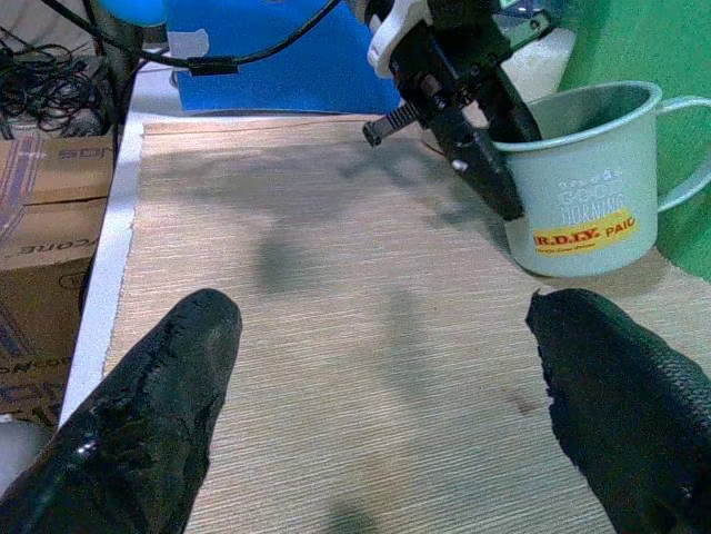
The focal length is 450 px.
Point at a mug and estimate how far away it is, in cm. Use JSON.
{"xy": [586, 180], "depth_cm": 21.9}
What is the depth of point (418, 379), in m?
0.207
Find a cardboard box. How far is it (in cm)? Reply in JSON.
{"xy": [56, 180], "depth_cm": 70.0}
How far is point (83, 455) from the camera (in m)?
0.056
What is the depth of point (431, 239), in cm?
28.4
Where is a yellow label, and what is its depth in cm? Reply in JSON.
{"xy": [596, 234], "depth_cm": 23.1}
